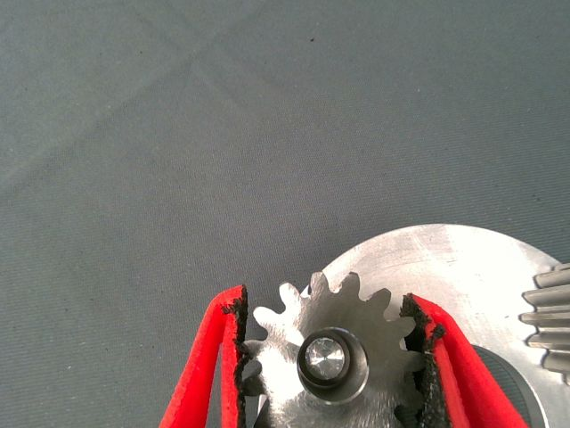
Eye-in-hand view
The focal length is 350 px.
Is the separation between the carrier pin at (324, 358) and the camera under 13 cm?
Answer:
yep
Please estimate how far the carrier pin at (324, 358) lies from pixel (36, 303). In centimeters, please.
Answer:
11.4
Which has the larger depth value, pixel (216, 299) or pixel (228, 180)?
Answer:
pixel (228, 180)
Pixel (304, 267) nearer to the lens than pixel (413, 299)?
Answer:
nope
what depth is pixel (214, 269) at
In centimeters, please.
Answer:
13.1
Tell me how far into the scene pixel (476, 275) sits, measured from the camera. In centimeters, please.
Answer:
12.3
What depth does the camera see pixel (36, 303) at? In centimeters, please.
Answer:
12.7
